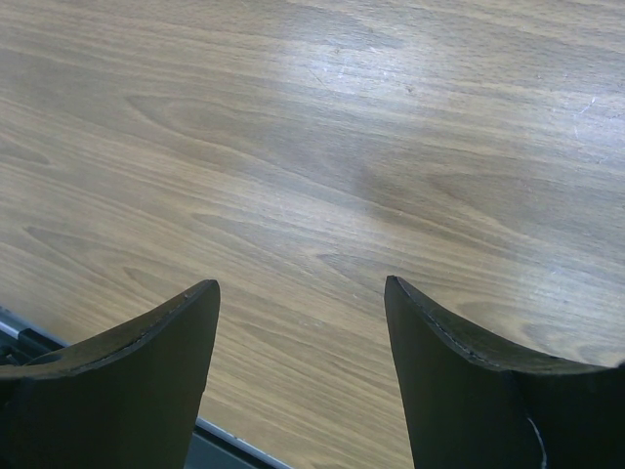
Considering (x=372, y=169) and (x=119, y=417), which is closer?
(x=119, y=417)

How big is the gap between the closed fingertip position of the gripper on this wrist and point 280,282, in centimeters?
11.9

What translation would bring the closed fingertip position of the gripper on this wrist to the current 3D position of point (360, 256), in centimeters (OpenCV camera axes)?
(3.4, -0.7, 9.0)

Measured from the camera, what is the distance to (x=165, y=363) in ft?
0.32

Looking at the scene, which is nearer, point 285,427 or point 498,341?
point 498,341

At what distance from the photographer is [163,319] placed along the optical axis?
10.0 cm

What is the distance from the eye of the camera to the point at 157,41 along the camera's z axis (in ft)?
0.83

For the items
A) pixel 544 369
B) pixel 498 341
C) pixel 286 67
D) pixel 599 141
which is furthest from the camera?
pixel 286 67

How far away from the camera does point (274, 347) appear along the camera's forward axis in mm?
283

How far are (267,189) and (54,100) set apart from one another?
0.20 meters

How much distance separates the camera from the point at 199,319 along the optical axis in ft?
0.41

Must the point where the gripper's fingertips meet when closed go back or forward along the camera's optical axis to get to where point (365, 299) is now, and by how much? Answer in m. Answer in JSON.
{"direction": "forward", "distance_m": 0.096}

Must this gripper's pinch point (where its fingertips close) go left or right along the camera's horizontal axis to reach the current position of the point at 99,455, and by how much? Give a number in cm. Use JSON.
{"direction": "left", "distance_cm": 3.4}

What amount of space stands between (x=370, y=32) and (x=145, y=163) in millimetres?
182

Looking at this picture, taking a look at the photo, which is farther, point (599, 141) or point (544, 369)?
point (599, 141)

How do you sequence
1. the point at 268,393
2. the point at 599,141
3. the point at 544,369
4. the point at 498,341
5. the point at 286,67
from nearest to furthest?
the point at 544,369 → the point at 498,341 → the point at 599,141 → the point at 286,67 → the point at 268,393

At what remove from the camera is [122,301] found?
331 millimetres

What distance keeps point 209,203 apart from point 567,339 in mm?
234

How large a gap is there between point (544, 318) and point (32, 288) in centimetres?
43.6

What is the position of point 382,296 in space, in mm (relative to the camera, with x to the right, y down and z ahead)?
(42, 37, 241)

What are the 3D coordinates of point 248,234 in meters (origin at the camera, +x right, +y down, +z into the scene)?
(-0.045, -0.002, 0.265)

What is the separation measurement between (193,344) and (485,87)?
17.9cm

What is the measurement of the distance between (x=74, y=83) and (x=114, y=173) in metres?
0.07

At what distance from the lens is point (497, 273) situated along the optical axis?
212 mm

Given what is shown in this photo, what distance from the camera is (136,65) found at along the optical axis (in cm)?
26.3

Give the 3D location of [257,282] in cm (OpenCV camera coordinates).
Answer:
(-4.0, 3.2, 27.3)

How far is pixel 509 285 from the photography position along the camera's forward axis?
211mm
